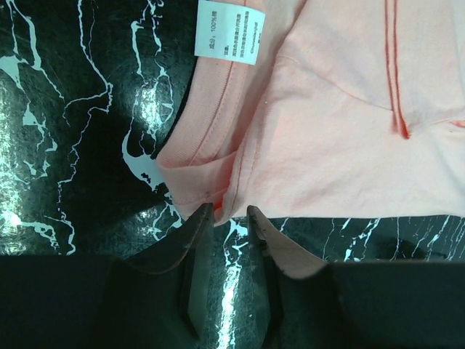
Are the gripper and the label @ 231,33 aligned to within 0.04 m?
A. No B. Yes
A. No
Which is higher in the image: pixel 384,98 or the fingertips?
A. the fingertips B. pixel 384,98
B. pixel 384,98
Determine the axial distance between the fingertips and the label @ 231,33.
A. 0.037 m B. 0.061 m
B. 0.061 m
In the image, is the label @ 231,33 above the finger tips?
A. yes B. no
A. yes
